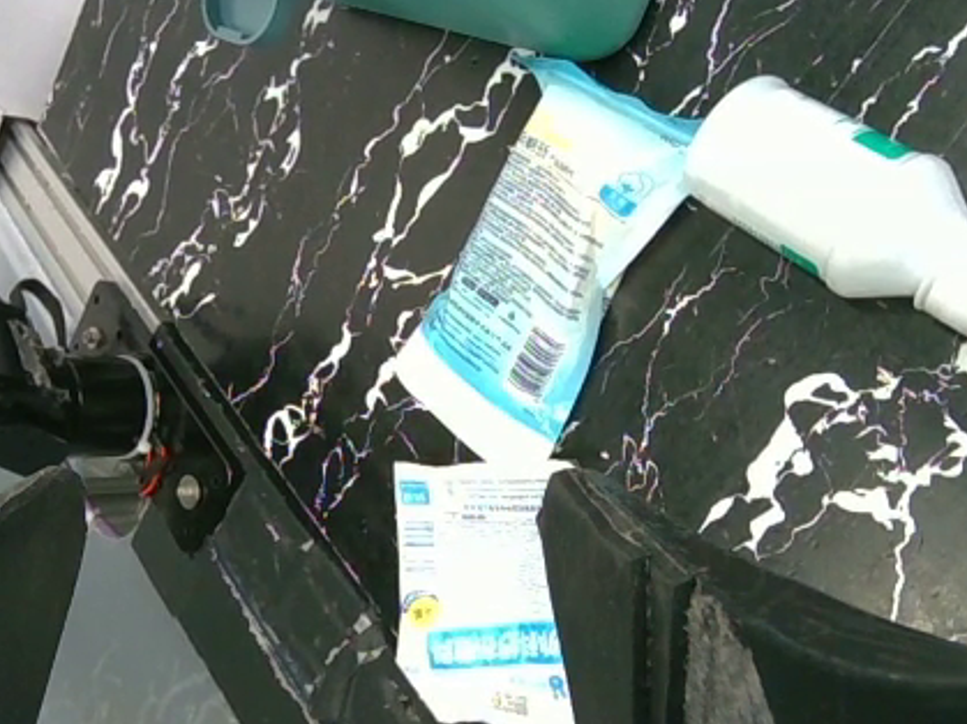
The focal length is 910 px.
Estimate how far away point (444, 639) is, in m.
0.381
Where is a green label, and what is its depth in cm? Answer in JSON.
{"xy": [875, 141], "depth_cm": 25.7}
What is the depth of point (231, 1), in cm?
34.8
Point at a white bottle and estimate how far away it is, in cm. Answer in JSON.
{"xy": [871, 213], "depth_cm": 25.3}
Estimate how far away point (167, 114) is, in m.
0.574
